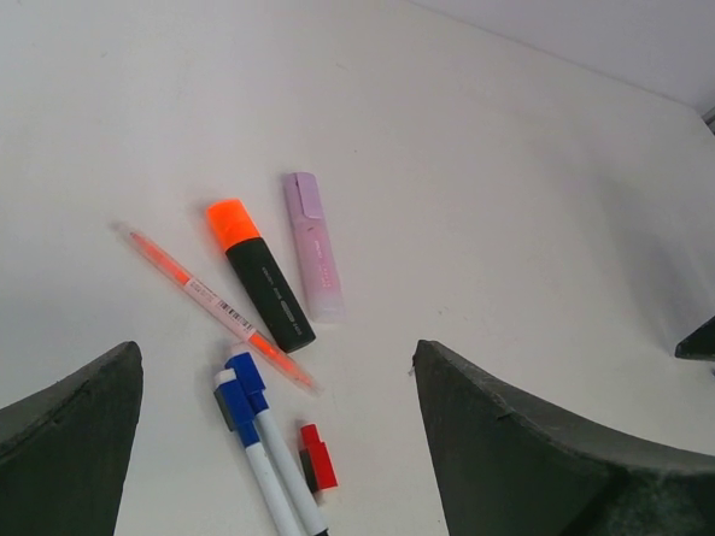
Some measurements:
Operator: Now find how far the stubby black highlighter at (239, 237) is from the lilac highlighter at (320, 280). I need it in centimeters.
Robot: Looks like 6.0 cm.
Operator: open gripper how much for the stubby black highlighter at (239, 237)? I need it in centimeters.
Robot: About 2.4 cm.
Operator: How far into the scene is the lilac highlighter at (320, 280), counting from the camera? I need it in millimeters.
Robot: Approximately 339 mm.
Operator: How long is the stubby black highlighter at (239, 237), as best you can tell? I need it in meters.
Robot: Roughly 0.107 m at its longest.
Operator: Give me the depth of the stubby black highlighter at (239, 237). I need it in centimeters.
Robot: About 32.2 cm.
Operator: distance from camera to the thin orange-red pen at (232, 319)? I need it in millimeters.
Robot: Somewhere near 303 mm.
